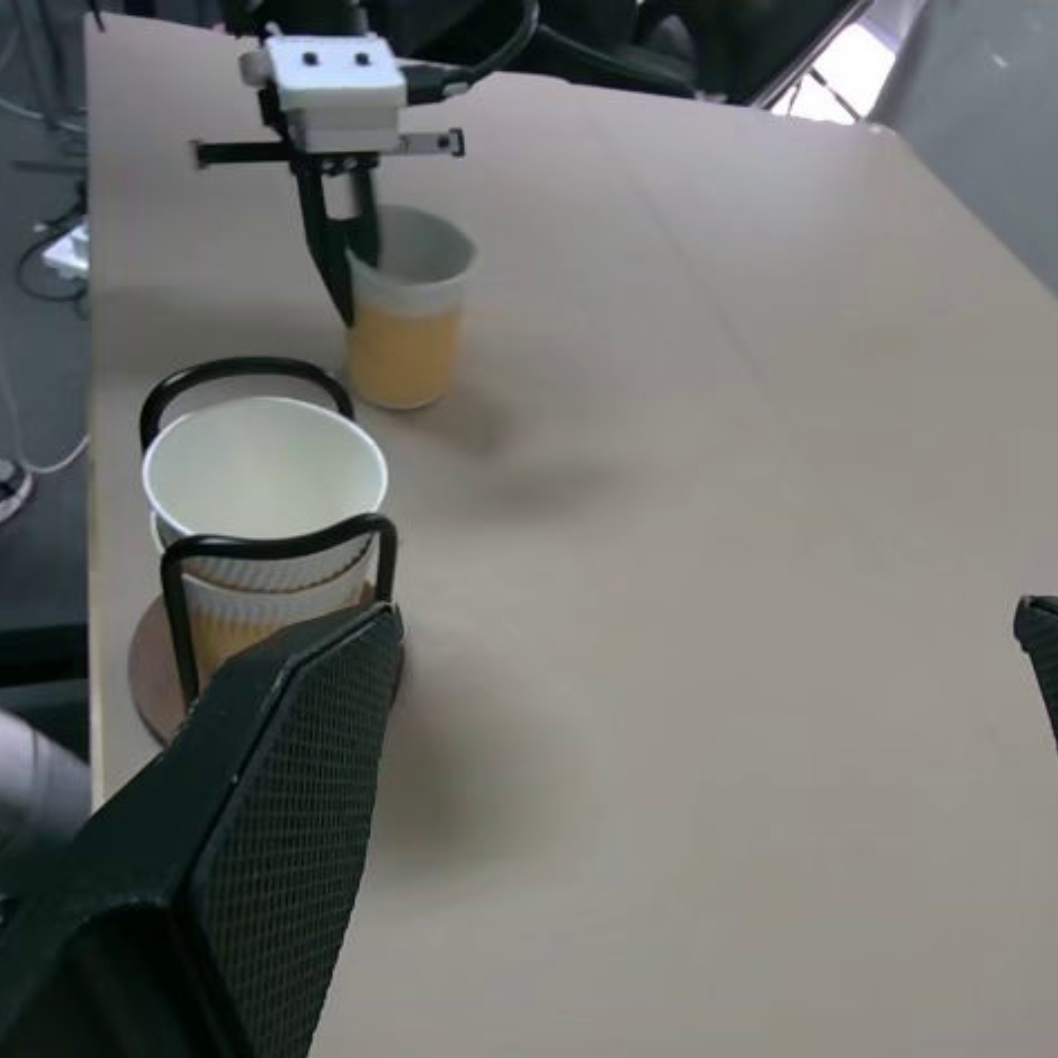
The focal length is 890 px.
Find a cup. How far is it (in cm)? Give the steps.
Location: (407, 329)
Edges: (386, 407), (421, 212)
Size in the image = √((421 − 386)² + (407 − 212)²) = 198 px
Actual size ≈ 10.1 cm
Distance = focal length × actual size ÷ size in the image = 890 × 10.1 ÷ 198 = 45.4 cm
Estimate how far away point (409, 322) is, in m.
0.426
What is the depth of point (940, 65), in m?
1.111
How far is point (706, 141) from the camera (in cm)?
83.4
